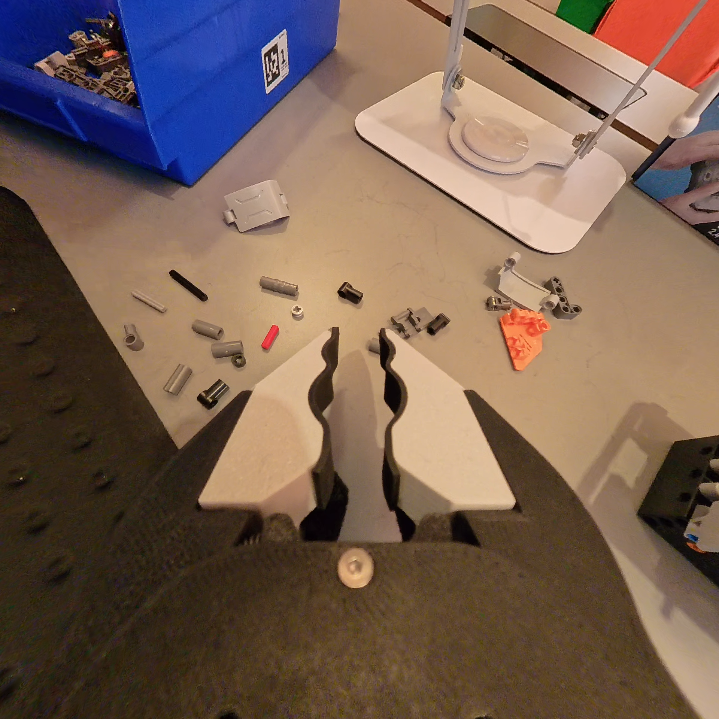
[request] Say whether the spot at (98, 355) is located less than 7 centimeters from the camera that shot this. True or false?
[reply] False
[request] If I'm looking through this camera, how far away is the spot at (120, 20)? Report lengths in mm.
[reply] Approx. 141 millimeters
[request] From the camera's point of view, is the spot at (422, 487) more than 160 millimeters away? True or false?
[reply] False
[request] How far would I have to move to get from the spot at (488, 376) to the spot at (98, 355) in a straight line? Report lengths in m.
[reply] Approx. 0.22 meters
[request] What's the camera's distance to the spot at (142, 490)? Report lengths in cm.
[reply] Approx. 13 centimeters
